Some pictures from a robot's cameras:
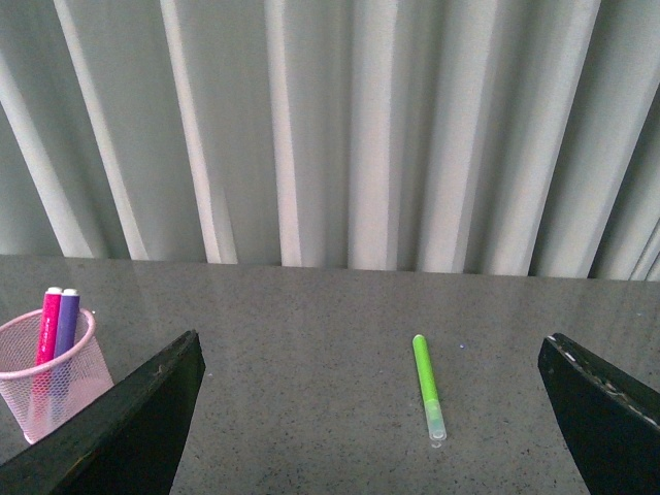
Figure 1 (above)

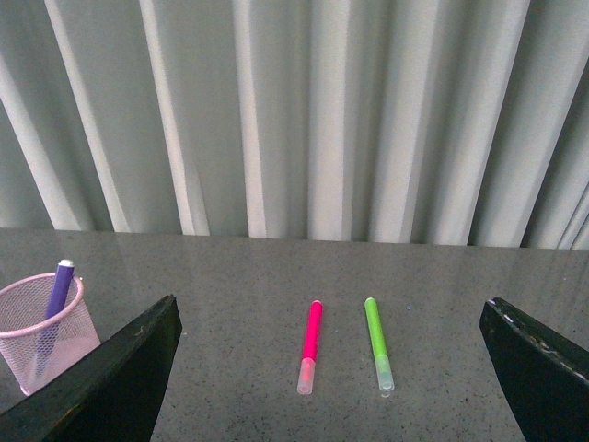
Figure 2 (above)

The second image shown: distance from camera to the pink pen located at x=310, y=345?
0.419 metres
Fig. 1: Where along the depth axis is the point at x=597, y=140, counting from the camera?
0.526 metres
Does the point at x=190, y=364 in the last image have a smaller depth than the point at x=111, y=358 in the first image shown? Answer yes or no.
Yes
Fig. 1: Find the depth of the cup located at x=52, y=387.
0.330 metres
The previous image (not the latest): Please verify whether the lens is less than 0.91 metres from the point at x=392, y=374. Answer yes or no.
Yes
